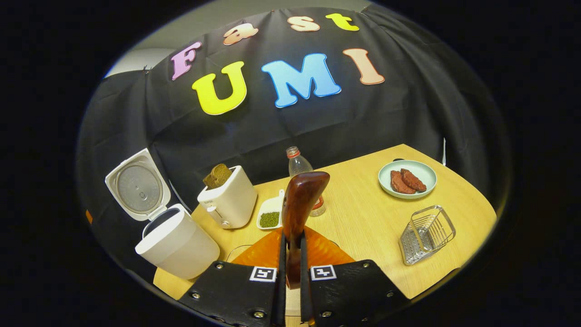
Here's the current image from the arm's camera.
Q1. Does the point at <240, 185> fall at a range of less than 70 centimetres from the camera? Return a boolean.
A1. True

Q2. how much farther is the point at <339, 112> compared to the point at <372, 216>
Tell me briefly.
A2. 38.3 centimetres, approximately.

Q3. What depth does the camera see the point at <248, 163> at? Answer in a sentence.
A3. I'd say 83.0 centimetres.

Q4. Which is at a greater distance from the camera, the point at <335, 113> or the point at <234, 263>? Tell me briefly.
A4. The point at <335, 113>, I'd say.

Q5. Where along the depth axis is the point at <219, 205>, counting from the camera? Tell me briefly.
A5. Close to 39.3 centimetres.

